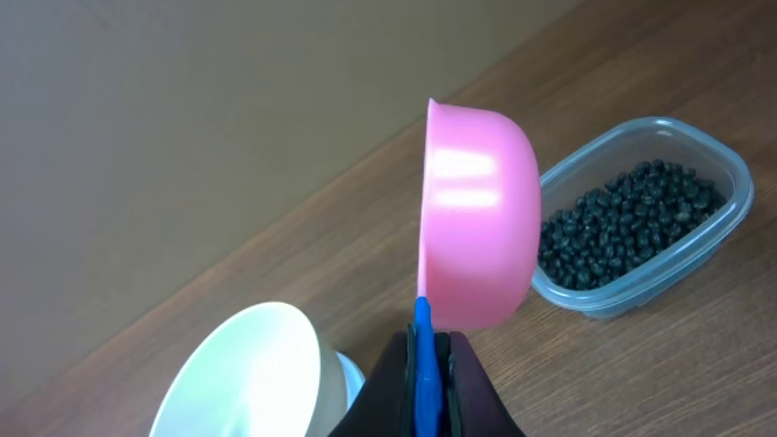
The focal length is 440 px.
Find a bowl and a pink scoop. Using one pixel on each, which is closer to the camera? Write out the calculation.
Bowl: pixel (258, 369), depth ≈ 39.8 cm
Pink scoop: pixel (476, 213), depth ≈ 9.7 cm
Depths: 9.7 < 39.8
Closer to the camera: pink scoop
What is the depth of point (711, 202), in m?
0.299
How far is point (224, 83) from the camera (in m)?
0.508
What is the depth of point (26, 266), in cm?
55.2
